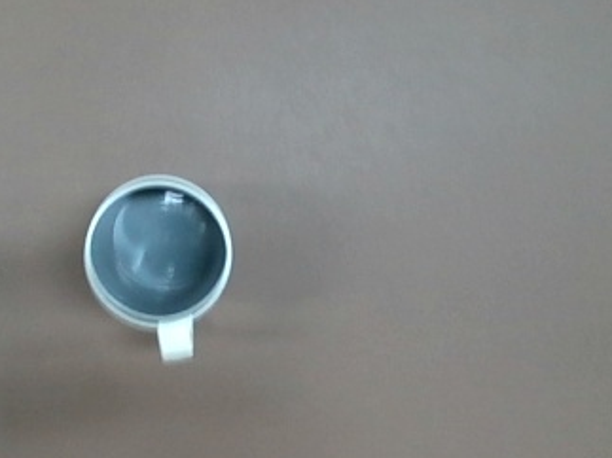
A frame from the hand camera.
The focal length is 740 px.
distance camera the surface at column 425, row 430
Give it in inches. 20.9 inches
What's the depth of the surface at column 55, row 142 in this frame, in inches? 19.0 inches
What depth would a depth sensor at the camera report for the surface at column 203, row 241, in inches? 19.1 inches
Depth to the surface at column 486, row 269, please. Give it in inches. 20.8 inches
